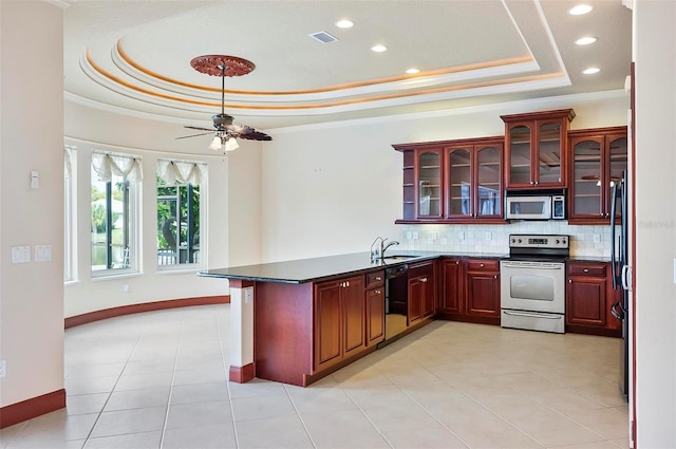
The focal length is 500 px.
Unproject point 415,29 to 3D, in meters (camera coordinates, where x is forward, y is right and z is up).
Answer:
(4.38, 0.68, 1.71)

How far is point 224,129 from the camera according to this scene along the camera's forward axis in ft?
15.8

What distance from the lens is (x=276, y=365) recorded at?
408cm

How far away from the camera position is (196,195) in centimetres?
773

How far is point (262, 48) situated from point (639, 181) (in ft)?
11.8

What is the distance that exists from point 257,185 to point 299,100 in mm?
2027

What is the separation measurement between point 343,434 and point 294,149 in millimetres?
5597

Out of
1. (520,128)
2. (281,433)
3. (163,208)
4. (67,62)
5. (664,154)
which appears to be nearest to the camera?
(664,154)

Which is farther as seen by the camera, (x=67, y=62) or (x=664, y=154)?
(x=67, y=62)

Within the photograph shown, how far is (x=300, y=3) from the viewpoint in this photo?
12.5ft

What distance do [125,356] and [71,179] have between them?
103 inches

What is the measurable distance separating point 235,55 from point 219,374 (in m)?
3.07

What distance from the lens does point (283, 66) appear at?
540 cm

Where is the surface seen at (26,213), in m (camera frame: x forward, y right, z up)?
(3.25, -2.02, 0.07)

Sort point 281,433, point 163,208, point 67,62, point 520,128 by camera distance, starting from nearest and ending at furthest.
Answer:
point 281,433 < point 67,62 < point 520,128 < point 163,208

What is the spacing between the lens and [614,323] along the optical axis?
537cm

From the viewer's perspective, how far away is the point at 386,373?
4.21 meters

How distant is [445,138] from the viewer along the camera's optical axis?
6770 millimetres

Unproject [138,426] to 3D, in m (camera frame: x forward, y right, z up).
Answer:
(3.16, -1.26, -1.27)

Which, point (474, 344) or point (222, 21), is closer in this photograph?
point (222, 21)

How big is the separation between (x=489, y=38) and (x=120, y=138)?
15.7ft

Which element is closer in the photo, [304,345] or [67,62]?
[304,345]

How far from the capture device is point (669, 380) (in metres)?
2.29
